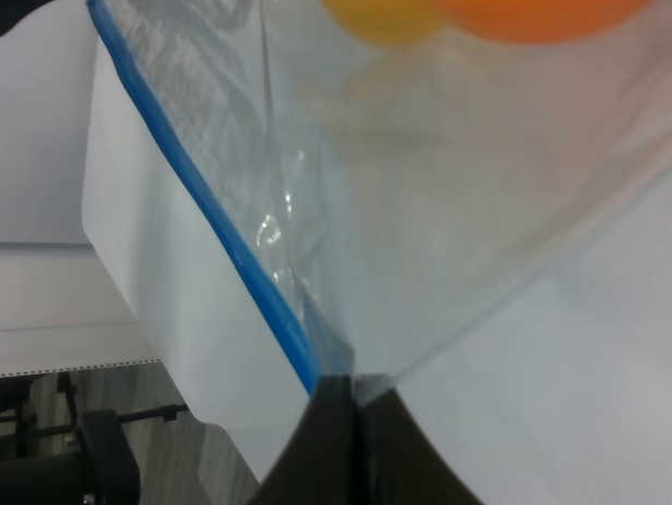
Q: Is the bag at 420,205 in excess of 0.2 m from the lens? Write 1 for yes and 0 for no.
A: 1
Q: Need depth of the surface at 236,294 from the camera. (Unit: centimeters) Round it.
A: 40 cm
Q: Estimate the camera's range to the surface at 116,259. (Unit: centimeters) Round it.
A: 62 cm
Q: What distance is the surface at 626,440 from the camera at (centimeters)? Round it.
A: 19 cm
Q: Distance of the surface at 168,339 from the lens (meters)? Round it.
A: 0.50 m
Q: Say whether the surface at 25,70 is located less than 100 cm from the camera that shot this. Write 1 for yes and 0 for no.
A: 1
